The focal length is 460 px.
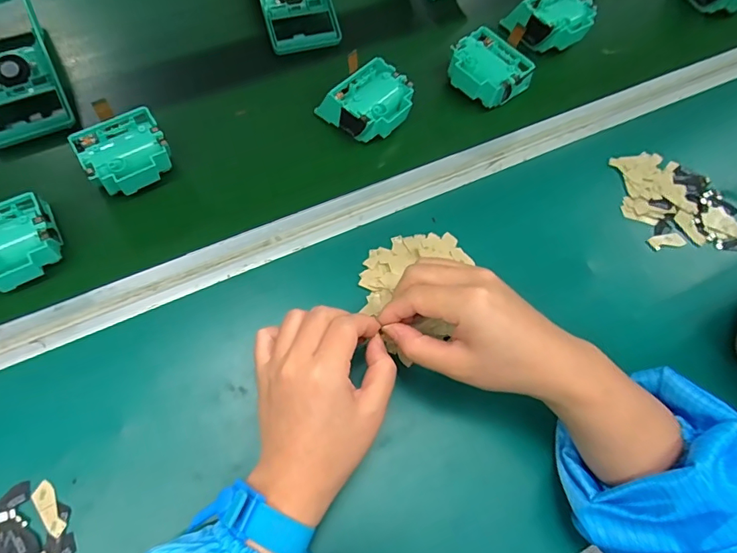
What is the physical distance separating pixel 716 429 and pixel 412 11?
51.3cm

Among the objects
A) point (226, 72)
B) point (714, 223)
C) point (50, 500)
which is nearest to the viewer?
point (50, 500)

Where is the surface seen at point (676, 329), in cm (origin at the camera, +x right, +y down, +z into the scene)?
(27.9, 4.8, 45.4)

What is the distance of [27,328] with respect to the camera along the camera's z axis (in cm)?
34.5

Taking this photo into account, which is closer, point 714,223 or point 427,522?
point 427,522

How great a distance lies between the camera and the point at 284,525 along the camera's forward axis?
0.27m

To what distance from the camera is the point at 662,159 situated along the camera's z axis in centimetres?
51.1

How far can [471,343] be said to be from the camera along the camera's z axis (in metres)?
0.31

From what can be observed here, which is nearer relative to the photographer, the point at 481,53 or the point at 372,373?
the point at 372,373

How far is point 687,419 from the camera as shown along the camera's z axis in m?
0.34

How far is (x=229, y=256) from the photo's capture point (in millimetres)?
393

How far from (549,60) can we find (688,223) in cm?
23.8

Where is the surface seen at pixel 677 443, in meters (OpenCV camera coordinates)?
(0.202, 0.110, 0.327)

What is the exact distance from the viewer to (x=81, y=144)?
39.2 centimetres

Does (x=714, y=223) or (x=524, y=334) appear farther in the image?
(x=714, y=223)

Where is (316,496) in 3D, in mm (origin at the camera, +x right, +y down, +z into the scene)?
(-33, 136, 283)

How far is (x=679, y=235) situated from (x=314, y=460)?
0.41 meters

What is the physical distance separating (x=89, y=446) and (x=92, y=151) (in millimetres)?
247

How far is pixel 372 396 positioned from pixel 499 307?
9.9 cm

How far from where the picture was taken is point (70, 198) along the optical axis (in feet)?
1.34

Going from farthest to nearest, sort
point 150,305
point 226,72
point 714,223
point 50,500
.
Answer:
point 226,72 → point 714,223 → point 150,305 → point 50,500

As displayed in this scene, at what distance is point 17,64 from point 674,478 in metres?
0.64

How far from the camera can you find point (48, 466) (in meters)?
0.31
